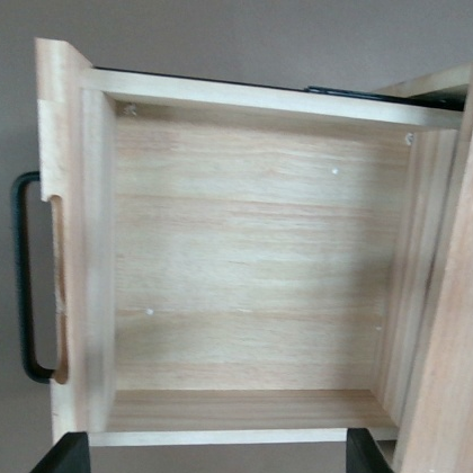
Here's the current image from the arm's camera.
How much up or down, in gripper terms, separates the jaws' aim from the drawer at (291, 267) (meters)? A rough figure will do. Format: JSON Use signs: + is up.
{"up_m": 0.02}

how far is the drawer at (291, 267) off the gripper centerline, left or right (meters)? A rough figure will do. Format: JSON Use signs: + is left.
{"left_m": -0.05}

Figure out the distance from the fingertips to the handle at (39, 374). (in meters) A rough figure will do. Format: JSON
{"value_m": 0.24}

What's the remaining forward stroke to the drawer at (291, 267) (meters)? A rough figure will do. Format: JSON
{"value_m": 0.25}

